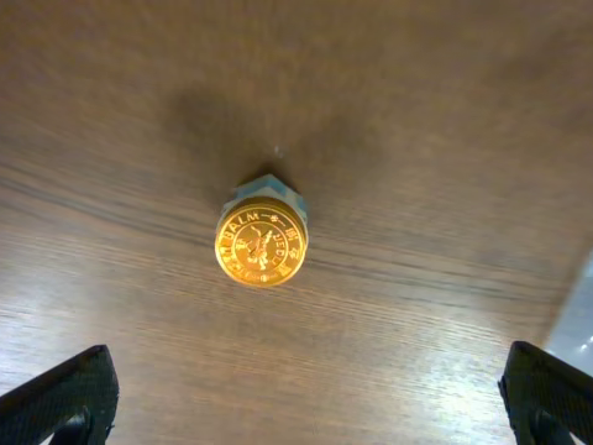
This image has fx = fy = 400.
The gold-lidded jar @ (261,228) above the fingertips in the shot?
Yes
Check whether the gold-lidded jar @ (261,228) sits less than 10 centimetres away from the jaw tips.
Yes
